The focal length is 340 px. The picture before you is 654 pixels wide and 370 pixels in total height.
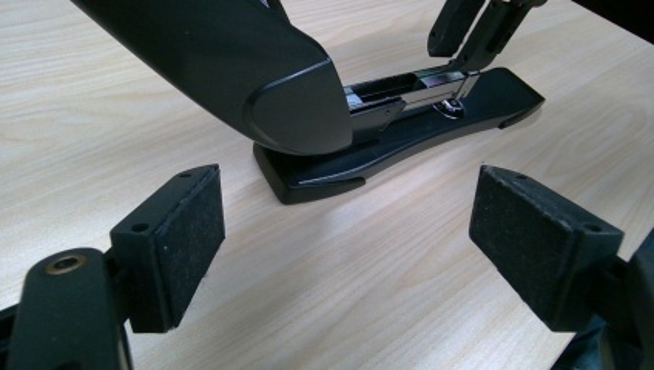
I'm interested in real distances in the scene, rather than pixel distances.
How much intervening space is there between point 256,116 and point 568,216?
3.39 inches

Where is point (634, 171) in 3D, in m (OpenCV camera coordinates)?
(0.233, -0.009, 0.249)

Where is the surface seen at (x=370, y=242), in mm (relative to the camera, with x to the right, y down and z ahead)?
(24, 30, 173)

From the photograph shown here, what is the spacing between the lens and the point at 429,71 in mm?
200

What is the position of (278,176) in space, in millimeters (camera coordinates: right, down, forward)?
(-24, -4, 172)

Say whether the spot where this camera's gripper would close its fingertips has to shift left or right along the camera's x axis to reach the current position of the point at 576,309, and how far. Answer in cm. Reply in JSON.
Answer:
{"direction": "right", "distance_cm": 4.6}

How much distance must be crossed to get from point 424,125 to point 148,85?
0.179 m

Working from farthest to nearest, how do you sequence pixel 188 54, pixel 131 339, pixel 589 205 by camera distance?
1. pixel 589 205
2. pixel 131 339
3. pixel 188 54

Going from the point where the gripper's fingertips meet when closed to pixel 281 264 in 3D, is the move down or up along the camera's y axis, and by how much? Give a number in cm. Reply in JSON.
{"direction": "down", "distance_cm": 3.1}

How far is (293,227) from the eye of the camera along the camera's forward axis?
0.560 ft

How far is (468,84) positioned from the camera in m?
0.211

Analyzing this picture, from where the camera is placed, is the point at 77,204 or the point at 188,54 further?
the point at 77,204

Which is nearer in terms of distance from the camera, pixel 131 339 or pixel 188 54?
pixel 188 54

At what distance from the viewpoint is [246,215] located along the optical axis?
17.0 cm

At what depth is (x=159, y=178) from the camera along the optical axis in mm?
174

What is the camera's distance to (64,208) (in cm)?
15.5

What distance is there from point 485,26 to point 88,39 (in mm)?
255

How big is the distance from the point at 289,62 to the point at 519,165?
19.8 cm

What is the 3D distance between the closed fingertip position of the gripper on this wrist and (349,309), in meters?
0.062

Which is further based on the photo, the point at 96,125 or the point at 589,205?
the point at 589,205

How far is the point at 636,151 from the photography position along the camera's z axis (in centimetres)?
26.5

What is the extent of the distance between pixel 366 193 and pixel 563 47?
33.1cm

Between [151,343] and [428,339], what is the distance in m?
0.115

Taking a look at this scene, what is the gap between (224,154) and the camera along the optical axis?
0.626ft

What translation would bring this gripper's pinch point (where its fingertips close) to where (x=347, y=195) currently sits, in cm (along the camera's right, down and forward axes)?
(0.2, -0.1, 7.7)

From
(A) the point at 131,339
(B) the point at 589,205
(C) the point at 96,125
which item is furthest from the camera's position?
(B) the point at 589,205

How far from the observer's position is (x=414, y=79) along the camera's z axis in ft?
0.637
